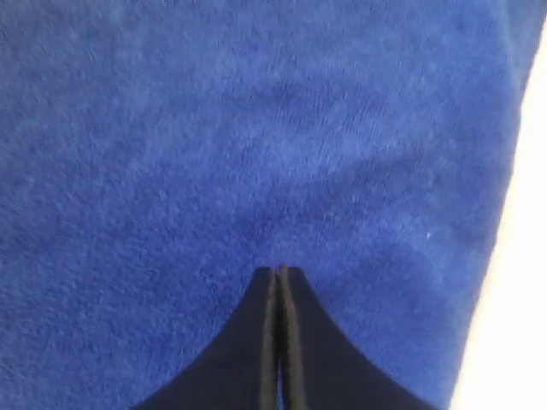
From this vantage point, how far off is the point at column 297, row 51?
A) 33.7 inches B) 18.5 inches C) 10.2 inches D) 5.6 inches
D) 5.6 inches

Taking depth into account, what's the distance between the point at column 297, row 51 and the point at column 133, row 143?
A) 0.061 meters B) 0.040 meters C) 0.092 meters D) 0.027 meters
A) 0.061 meters

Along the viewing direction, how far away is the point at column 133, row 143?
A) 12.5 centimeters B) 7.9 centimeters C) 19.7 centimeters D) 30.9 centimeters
A) 12.5 centimeters

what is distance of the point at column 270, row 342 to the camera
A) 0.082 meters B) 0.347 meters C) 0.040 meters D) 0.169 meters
A) 0.082 meters

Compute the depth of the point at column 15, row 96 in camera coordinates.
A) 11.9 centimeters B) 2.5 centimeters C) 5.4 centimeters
A) 11.9 centimeters

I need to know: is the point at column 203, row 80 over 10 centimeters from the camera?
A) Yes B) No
A) Yes

